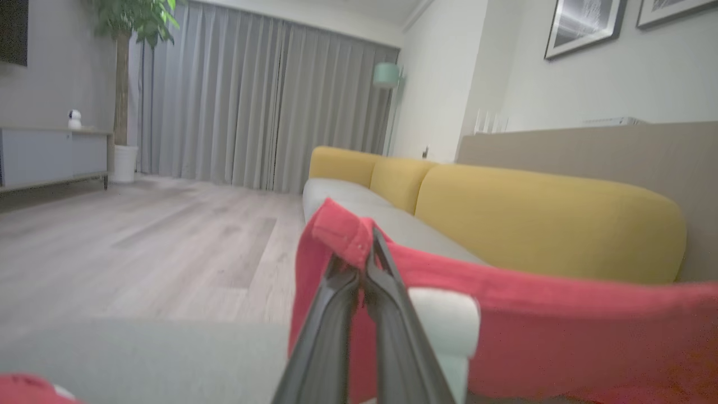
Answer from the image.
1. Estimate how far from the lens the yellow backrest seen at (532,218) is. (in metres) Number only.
0.84
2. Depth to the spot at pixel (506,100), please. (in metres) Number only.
1.84
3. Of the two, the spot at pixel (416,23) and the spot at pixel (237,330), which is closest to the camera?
spot at pixel (237,330)
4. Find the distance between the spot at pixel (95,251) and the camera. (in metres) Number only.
1.23
